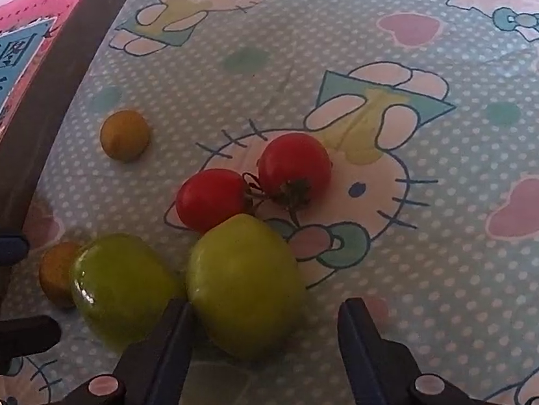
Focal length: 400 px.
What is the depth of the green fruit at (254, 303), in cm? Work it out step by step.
Actual size ≈ 4.5 cm
Edge pixels: (214, 226), (278, 348)
Size in pixels = √((278 − 214)² + (348 − 226)²) = 138 px
Distance from the camera = focal length × actual size ÷ size in pixels = 400 × 4.5 ÷ 138 = 13.0 cm
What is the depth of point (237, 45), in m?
0.207
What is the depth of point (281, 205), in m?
0.159
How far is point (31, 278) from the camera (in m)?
0.168
